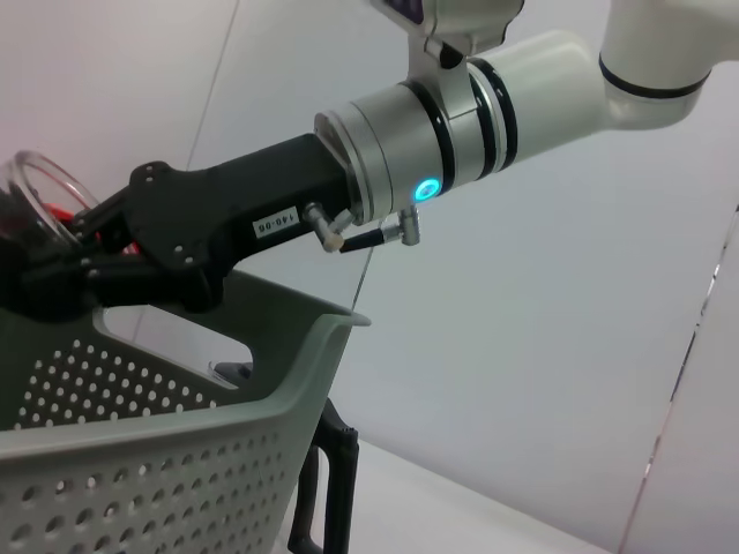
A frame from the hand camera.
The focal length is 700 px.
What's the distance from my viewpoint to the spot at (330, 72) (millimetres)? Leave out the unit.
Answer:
708
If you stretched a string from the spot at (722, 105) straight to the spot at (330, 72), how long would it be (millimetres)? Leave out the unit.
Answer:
424
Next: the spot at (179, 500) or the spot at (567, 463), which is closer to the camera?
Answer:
spot at (179, 500)
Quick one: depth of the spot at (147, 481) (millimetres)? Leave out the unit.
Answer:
212
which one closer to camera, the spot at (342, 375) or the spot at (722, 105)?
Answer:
spot at (722, 105)
